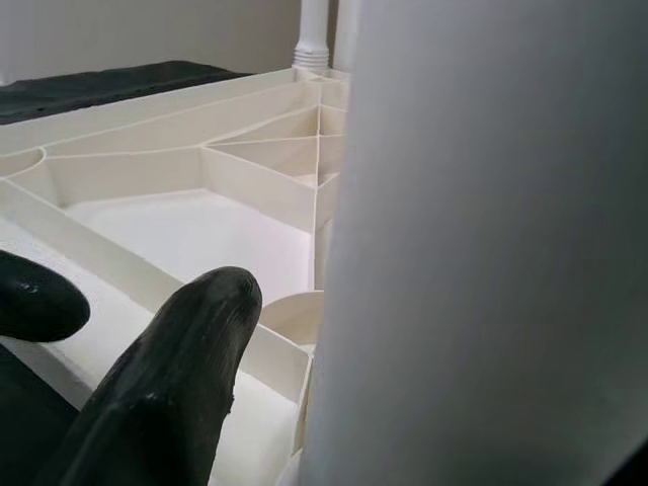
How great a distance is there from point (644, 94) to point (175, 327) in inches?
3.02

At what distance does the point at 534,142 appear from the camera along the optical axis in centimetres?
4.4

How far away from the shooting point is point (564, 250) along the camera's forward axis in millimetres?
48

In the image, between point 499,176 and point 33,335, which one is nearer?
point 499,176

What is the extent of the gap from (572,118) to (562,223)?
12 mm

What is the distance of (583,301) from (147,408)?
59mm

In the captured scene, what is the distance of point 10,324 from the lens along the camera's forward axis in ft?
0.319

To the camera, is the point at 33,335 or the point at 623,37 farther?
the point at 33,335

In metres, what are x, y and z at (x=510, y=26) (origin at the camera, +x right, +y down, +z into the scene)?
(0.019, -0.021, 0.041)

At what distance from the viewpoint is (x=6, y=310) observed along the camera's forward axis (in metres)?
0.096

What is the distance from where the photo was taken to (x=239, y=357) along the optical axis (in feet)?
0.260

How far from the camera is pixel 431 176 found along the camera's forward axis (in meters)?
0.050

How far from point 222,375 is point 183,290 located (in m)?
0.019

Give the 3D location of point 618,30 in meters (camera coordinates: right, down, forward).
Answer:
(0.027, -0.019, 0.038)

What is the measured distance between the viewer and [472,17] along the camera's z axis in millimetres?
42

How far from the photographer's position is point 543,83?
4.1cm

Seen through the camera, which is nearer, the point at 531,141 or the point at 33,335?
the point at 531,141

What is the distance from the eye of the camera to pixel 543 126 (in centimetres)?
4.3

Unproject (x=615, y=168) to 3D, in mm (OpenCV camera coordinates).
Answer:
(30, -7, 42)

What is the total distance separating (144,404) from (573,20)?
68 millimetres
